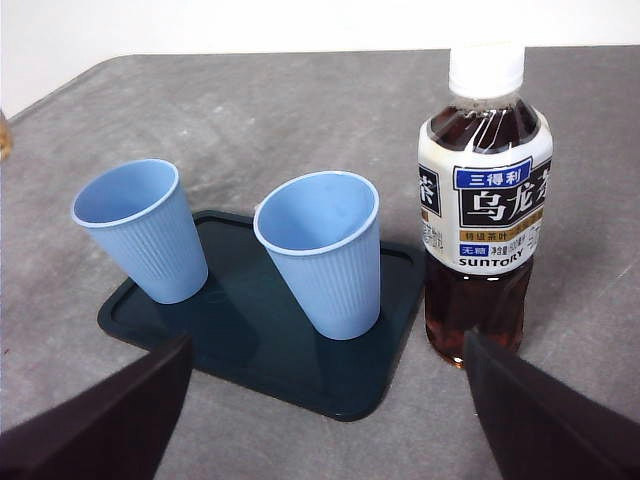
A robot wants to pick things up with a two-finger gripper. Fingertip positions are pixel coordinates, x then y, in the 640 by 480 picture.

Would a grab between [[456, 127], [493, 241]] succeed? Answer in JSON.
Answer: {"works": false, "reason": "finger_hits_object"}

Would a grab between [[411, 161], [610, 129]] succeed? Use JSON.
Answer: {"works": false, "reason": "misses"}

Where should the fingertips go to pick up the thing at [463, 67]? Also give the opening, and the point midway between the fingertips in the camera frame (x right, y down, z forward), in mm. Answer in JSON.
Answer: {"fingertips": [[401, 131], [580, 97]], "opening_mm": 82, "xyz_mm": [74, -57, 207]}

